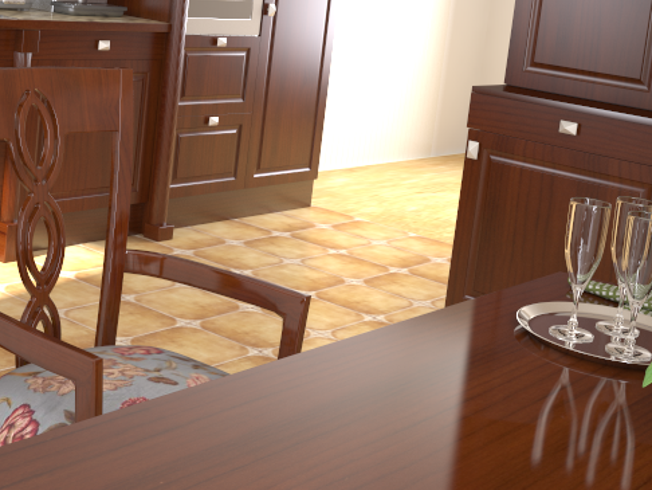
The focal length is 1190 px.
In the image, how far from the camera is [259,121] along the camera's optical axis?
192 inches

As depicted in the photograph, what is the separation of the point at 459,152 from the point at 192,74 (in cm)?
324

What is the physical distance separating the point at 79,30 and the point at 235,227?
1.18 m

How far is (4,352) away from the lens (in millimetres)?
3141

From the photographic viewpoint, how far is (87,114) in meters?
1.62

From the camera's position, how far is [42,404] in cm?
141

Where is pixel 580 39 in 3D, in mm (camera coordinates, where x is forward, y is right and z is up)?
(3397, 727, 588)

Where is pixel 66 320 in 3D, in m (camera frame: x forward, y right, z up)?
(3.45, -0.75, -0.22)

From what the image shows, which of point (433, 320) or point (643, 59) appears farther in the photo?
point (643, 59)

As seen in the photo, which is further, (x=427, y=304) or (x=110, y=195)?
(x=427, y=304)

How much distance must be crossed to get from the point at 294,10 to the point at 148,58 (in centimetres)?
85

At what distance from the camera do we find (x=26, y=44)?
148 inches

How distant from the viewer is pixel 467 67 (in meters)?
7.26

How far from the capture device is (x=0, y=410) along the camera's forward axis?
143 centimetres

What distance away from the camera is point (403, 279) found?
434cm

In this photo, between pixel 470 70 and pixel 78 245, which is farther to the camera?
pixel 470 70

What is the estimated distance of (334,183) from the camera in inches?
236

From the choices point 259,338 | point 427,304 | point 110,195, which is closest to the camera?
point 110,195

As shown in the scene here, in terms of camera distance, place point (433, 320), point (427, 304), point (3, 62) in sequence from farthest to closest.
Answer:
point (427, 304) > point (3, 62) > point (433, 320)

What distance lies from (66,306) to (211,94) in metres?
1.32

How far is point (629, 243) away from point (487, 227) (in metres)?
2.24

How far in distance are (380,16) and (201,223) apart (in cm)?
214

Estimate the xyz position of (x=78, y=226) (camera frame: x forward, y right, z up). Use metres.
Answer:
(4.23, -0.89, 0.07)
